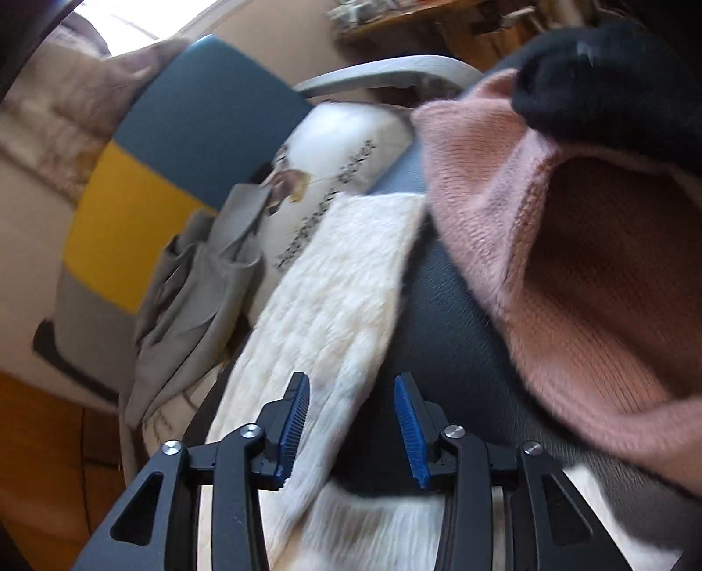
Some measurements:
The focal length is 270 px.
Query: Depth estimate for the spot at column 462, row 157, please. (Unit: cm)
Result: It's roughly 12.3 cm from the lens.
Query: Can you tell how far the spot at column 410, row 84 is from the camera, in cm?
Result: Looks like 30.8 cm.
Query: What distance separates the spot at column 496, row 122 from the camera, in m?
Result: That's 0.108 m.
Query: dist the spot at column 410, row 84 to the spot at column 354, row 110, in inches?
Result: Looks like 6.0 in.
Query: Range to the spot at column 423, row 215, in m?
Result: Approximately 0.158 m.
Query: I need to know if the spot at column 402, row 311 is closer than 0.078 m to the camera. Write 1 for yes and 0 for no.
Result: 0
